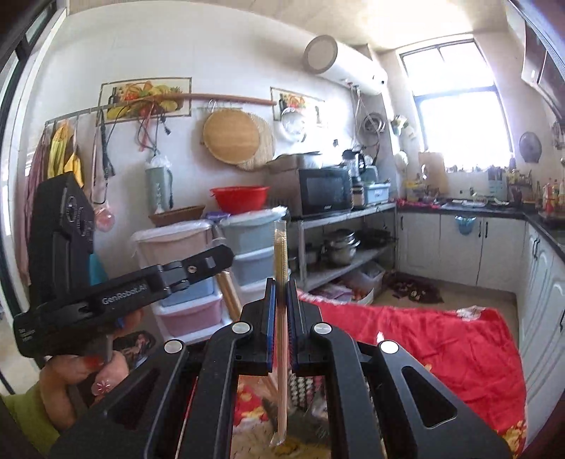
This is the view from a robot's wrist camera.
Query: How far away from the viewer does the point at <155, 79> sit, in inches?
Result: 35.2 in.
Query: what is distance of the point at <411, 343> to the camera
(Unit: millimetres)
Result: 397 mm.
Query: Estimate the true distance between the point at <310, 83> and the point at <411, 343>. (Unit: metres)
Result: 1.974 m.
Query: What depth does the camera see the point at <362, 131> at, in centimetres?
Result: 197.3 cm.
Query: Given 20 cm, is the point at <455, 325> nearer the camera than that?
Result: No.
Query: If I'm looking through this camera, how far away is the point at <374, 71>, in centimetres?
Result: 150.9 cm.
